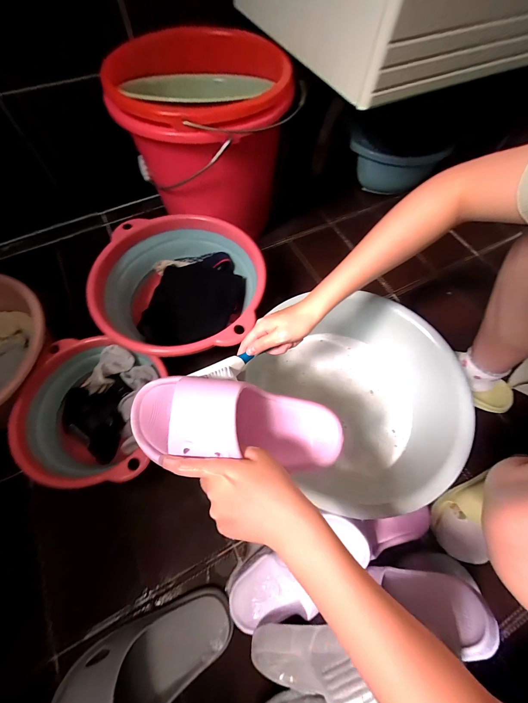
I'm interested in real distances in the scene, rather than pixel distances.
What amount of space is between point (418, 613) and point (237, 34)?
106.1 cm

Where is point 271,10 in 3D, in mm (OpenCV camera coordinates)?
(14, -643, 506)

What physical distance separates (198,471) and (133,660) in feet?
1.263

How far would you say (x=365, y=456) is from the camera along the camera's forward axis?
532mm

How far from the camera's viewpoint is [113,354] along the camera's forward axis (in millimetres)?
543

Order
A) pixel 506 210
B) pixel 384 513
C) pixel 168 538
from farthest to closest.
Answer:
pixel 168 538 → pixel 384 513 → pixel 506 210

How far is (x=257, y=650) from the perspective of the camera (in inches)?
14.81

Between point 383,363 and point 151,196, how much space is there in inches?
32.51

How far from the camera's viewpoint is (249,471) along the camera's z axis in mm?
256

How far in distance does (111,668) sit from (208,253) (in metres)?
0.762

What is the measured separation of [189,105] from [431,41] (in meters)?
0.372

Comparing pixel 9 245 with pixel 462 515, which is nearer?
pixel 462 515

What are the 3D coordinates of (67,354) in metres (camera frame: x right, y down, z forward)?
(-0.387, 0.006, 0.528)

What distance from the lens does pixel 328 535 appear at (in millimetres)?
231

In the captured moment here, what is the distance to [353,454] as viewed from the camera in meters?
0.535

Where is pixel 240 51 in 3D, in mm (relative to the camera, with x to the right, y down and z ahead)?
(-51, -637, 570)

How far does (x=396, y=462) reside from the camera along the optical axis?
0.519 meters

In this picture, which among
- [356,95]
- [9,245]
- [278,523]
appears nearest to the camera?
[278,523]

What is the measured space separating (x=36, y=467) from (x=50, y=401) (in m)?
0.124

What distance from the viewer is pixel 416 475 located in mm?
500

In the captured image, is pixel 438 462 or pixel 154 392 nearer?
pixel 154 392

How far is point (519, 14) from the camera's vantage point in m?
0.422
